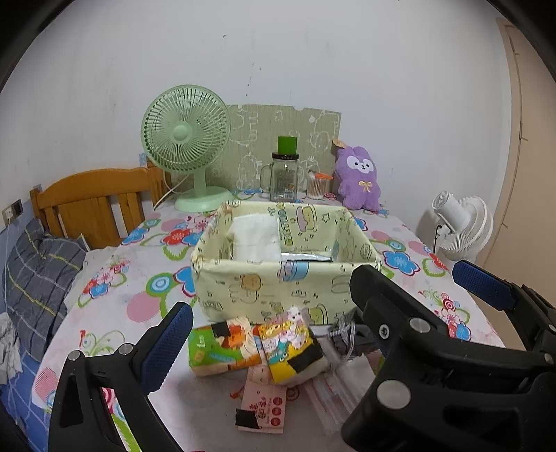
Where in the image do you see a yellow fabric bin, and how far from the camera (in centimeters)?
(278, 289), 20.7 centimeters

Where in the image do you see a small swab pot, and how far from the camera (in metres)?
[318, 186], 0.620 metres

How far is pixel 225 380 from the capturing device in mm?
180

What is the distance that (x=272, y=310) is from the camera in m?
0.225

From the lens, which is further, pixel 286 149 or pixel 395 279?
pixel 286 149

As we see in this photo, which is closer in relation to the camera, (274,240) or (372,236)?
(274,240)

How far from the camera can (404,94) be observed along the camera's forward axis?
0.532 meters

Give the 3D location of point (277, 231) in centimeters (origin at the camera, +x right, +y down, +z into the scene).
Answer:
(-0.3, -1.7, 31.1)

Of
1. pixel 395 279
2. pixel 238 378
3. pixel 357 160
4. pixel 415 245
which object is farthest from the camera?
pixel 357 160

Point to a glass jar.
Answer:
(285,177)

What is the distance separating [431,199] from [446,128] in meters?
0.329

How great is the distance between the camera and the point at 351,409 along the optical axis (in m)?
0.139

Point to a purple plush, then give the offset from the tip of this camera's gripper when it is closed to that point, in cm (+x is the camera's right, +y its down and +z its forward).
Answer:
(360, 179), offset (23.1, -21.7, 43.8)

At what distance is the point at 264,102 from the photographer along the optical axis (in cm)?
55.0

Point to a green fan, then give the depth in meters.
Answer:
(188, 150), 0.407 meters

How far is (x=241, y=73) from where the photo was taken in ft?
1.617

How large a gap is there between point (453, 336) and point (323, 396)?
0.220 m

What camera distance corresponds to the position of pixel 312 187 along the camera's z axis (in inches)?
24.72

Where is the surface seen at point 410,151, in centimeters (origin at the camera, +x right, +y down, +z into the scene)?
(49.1, -34.6, 64.6)

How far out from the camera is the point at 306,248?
1.155 feet

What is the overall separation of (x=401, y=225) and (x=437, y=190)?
0.446 metres

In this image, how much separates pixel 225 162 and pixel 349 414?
2.272ft

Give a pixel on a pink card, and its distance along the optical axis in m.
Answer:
[264,403], 0.155 m
